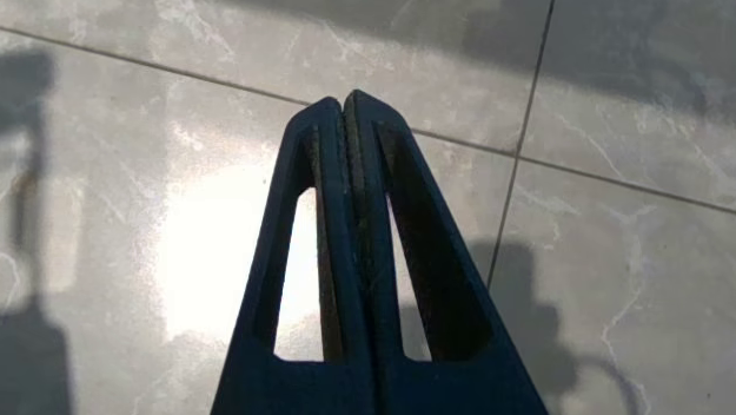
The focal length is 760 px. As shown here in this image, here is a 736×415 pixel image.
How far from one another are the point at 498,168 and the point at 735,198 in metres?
0.193

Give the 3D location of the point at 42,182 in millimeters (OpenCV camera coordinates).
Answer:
(-284, -21, 635)

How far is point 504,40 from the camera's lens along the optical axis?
0.659 metres

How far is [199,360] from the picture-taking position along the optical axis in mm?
629

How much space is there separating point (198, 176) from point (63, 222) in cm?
12.4

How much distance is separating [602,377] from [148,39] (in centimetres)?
47.4

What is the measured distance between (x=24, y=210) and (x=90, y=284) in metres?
0.088

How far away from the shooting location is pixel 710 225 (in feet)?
2.140

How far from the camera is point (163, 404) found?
0.626 m

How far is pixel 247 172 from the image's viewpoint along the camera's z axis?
0.643 metres

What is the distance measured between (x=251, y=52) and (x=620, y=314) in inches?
14.77

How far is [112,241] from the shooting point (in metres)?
0.634

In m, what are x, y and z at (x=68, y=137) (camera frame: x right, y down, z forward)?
(-0.263, -0.060, 0.639)

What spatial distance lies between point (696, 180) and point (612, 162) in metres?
0.069

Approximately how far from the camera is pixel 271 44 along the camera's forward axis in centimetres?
65.2

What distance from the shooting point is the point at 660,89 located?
659 millimetres

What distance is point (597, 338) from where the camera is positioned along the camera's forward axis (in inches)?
25.26

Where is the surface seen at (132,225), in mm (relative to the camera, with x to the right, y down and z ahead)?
(-203, 17, 636)
